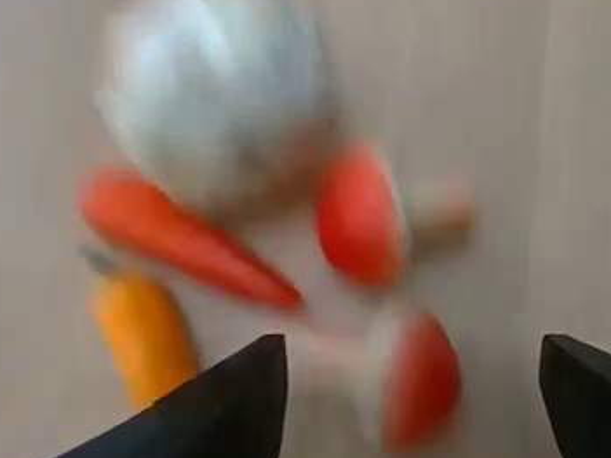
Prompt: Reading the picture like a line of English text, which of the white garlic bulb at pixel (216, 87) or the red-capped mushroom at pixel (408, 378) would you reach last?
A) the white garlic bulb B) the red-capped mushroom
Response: B

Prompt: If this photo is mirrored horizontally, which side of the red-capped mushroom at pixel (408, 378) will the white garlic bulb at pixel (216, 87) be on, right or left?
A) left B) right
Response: B

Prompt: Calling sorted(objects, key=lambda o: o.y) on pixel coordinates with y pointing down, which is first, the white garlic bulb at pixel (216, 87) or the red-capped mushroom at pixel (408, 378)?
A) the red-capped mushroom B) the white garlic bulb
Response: B

